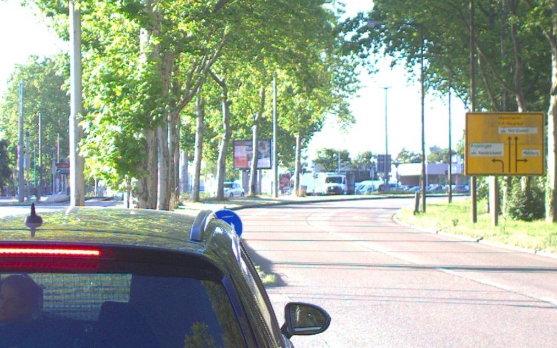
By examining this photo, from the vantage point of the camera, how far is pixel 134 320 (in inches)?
195

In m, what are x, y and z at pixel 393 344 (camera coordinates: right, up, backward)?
(1.12, -1.66, -18.55)

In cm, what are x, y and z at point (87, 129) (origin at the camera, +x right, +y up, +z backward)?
(-432, 100, -4269)

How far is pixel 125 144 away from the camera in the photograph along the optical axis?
4092 centimetres

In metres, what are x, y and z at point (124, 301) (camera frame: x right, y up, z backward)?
(-0.39, -0.32, -4.80)

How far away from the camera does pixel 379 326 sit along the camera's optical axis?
2110cm

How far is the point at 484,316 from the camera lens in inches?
910

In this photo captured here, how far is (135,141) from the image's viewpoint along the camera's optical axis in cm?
4061

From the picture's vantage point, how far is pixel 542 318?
23.3 m

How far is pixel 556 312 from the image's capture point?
79.9ft

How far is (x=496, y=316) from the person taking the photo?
2315 cm

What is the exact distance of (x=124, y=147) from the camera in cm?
4042
